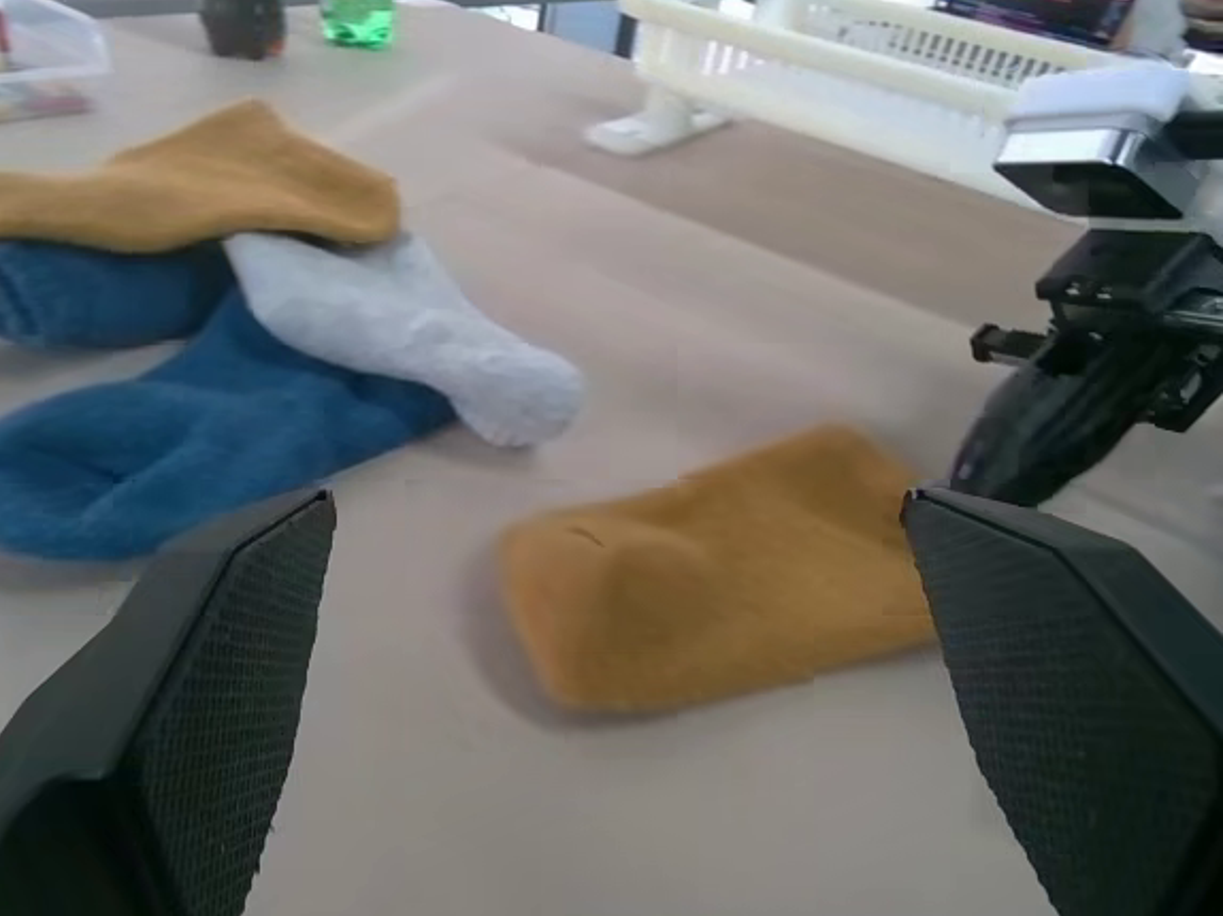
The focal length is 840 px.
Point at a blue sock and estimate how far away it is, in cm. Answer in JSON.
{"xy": [69, 297], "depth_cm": 26.7}
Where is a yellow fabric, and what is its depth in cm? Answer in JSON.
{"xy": [757, 574], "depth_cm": 23.7}
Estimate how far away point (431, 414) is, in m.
0.277
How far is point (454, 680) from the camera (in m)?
0.198
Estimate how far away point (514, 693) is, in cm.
19.7
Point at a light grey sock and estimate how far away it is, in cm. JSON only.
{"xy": [373, 312], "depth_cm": 27.4}
